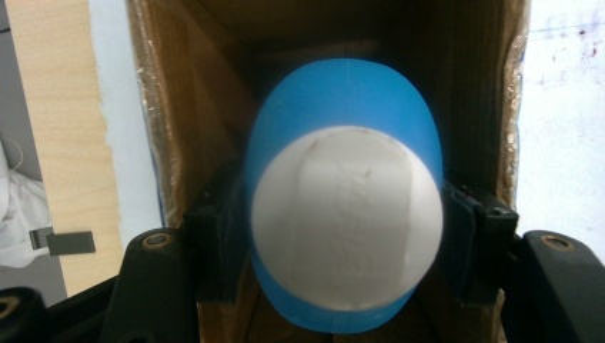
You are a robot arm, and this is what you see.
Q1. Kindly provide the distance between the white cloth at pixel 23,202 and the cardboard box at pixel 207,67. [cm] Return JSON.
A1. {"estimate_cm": 117.1}

